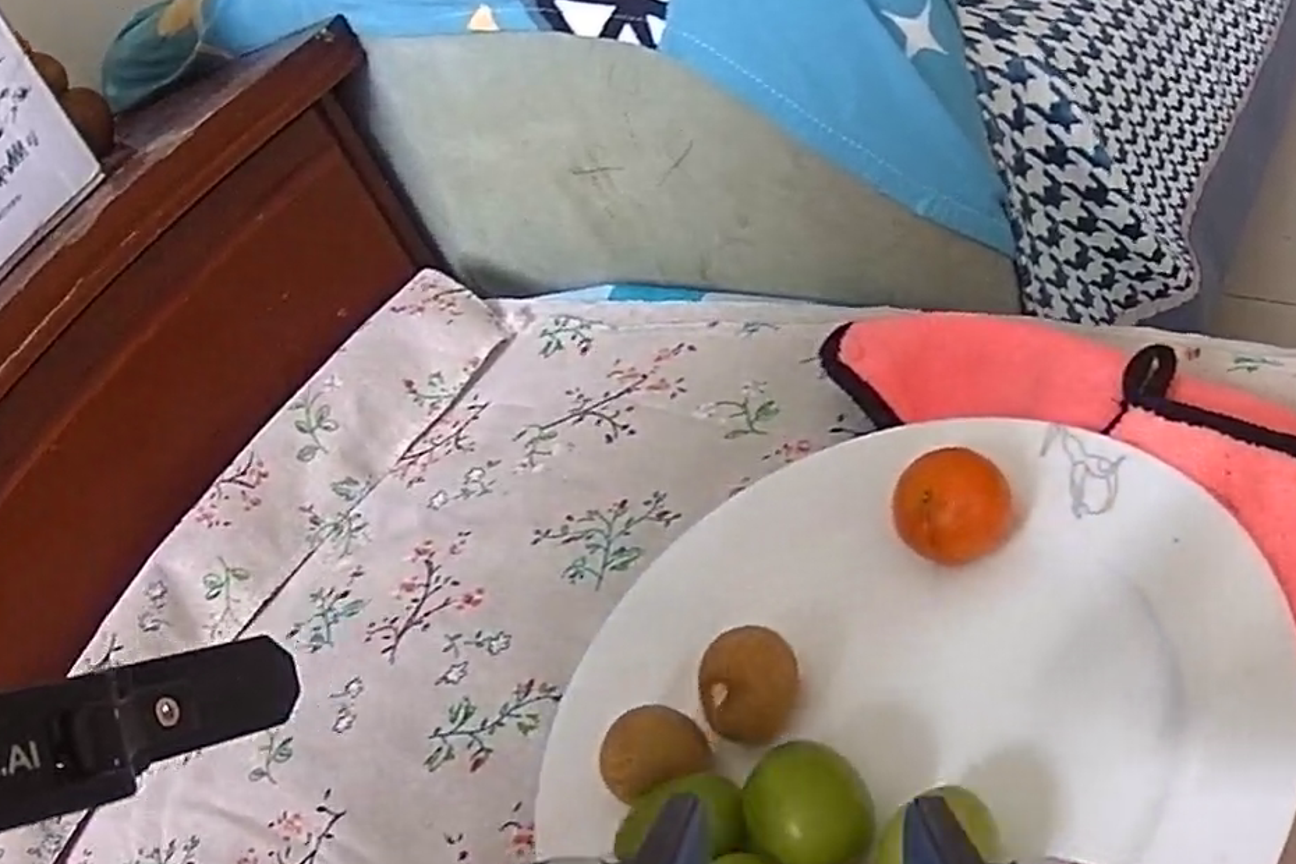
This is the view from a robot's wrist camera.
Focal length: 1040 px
If a printed copy of the photo were rotated by 180 degrees twice, where would the orange tangerine at x=952, y=505 be, left or right? right
Which side, right or left, should the arm veer to avoid clipping the orange tangerine at x=952, y=505? left
